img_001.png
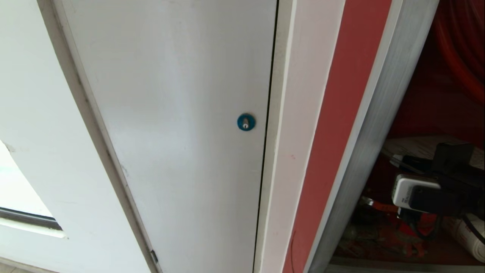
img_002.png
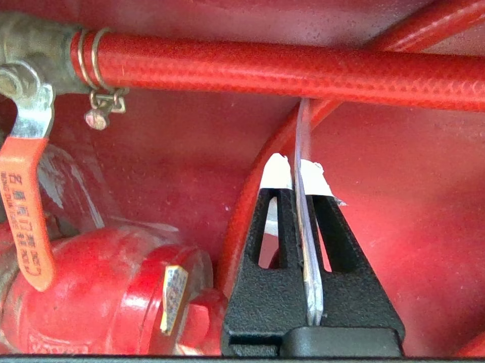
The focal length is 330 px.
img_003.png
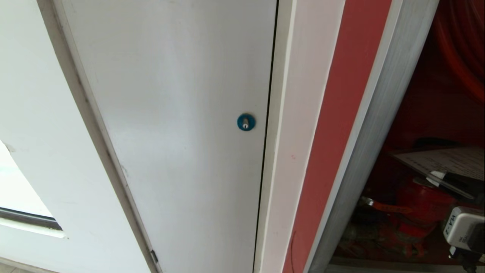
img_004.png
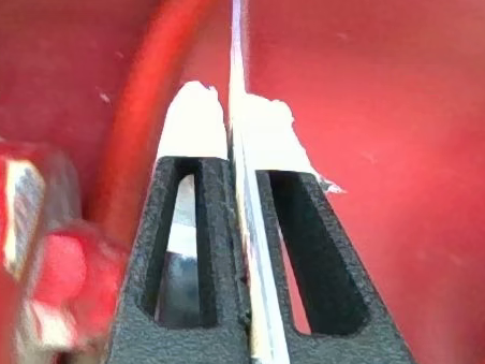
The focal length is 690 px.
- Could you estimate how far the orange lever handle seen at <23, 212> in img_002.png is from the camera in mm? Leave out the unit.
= 142
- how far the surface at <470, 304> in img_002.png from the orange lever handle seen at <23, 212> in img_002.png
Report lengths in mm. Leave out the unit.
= 283
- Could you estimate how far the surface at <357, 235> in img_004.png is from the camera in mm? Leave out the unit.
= 302
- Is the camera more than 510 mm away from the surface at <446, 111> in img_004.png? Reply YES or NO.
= NO
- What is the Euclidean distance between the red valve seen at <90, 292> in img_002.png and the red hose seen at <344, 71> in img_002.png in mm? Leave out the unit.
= 163
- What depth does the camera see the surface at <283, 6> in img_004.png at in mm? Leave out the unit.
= 263
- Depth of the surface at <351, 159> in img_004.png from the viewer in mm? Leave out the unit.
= 288
